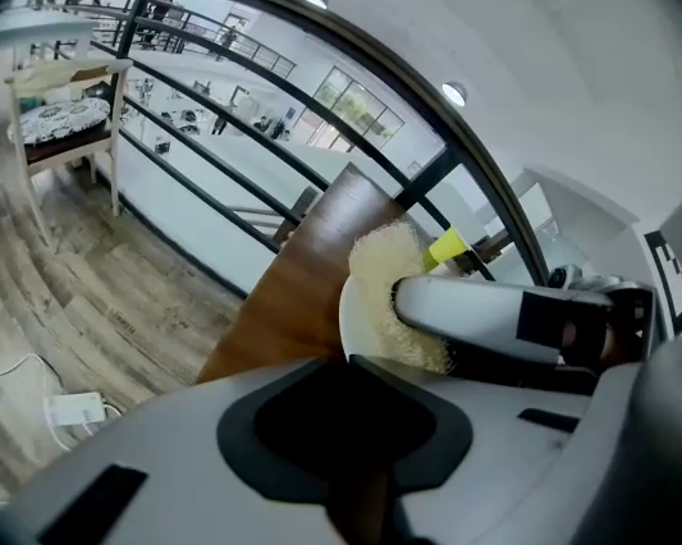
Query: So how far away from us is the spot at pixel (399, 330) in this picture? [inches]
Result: About 3.7 inches from the camera.
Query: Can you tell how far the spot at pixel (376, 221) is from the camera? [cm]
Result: Approximately 30.9 centimetres.
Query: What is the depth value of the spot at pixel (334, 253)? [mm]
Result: Roughly 183 millimetres from the viewpoint.
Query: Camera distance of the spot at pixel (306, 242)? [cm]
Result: Roughly 16.7 centimetres from the viewpoint.
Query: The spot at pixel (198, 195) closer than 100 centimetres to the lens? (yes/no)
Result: Yes
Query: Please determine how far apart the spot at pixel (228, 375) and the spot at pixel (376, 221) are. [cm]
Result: Best guess: 28.8 centimetres.
